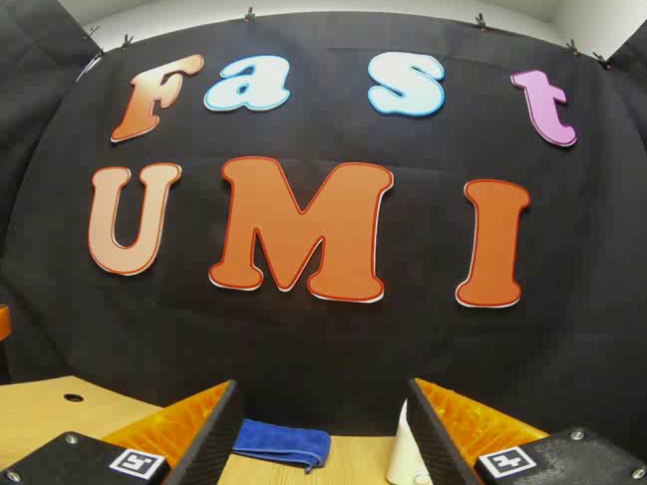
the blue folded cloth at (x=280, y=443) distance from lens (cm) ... 49.3
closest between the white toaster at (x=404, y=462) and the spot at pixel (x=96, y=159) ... white toaster at (x=404, y=462)
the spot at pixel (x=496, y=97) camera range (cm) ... 66.8
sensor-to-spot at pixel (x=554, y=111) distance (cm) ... 63.1
